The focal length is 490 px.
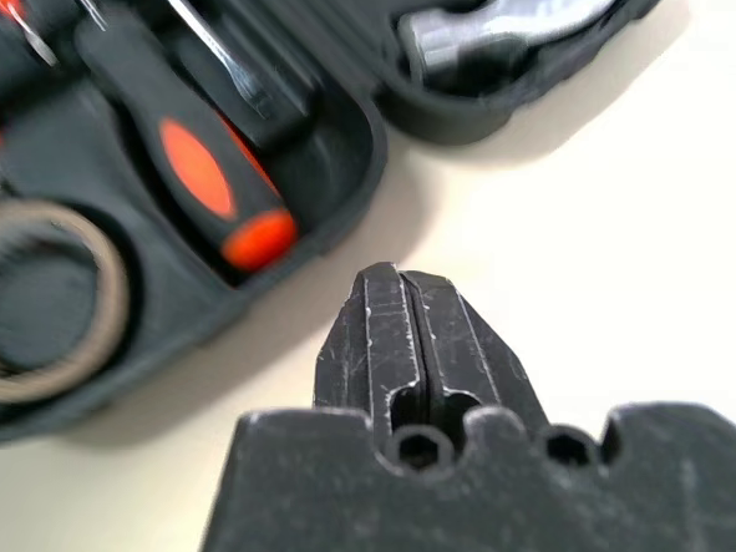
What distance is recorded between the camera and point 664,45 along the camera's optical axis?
0.554 feet

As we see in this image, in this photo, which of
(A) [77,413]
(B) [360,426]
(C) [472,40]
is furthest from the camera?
(C) [472,40]

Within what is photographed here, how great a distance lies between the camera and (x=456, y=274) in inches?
5.84

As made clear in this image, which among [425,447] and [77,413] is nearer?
[425,447]

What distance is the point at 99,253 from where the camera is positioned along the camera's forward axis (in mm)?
130

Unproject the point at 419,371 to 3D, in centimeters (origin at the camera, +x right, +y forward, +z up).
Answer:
(0.7, 6.6, -1.3)

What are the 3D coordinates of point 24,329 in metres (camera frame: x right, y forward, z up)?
(-0.090, 0.127, -0.014)

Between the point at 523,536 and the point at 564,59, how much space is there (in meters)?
0.157

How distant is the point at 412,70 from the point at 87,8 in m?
0.108

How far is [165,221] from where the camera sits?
0.443 feet

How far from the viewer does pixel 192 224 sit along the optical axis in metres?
0.139

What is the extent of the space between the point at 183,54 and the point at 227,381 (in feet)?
0.342

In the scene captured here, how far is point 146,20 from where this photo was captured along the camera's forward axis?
160mm

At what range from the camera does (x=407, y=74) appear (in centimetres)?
15.0

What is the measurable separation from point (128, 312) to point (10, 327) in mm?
31

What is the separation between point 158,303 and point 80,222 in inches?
1.26

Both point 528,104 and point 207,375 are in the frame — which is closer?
point 207,375

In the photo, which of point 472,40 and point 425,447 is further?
point 472,40

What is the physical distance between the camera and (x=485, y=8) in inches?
6.09

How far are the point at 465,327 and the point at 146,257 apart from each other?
95 millimetres

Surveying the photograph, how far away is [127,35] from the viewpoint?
14.7 centimetres

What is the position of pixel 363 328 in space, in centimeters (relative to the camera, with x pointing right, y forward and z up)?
(-0.1, 7.5, -0.8)

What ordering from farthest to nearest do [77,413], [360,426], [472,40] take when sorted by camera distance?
[472,40], [77,413], [360,426]
